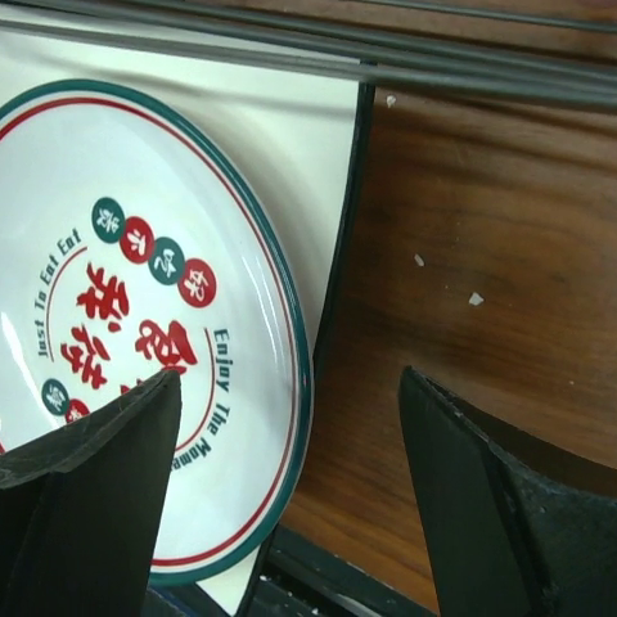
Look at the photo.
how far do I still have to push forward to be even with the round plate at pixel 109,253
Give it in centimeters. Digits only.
7.0

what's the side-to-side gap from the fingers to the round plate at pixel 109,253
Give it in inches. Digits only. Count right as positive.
-2.9

